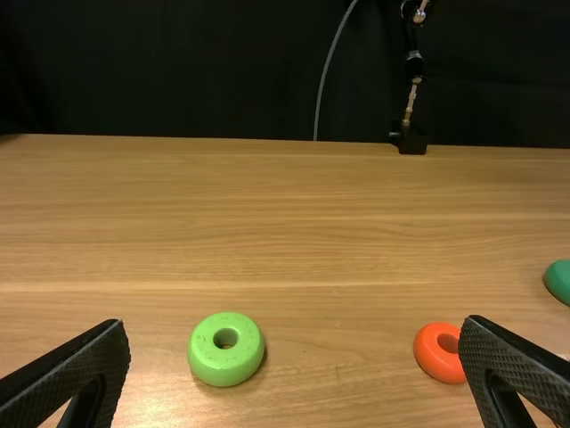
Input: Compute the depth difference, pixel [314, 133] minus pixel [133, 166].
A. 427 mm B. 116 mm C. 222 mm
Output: C
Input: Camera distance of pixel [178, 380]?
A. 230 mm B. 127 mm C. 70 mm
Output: A
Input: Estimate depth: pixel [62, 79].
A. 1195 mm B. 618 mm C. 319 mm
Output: B
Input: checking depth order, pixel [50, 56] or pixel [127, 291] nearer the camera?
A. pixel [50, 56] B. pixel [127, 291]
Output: B
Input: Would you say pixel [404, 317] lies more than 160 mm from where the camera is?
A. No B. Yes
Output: B
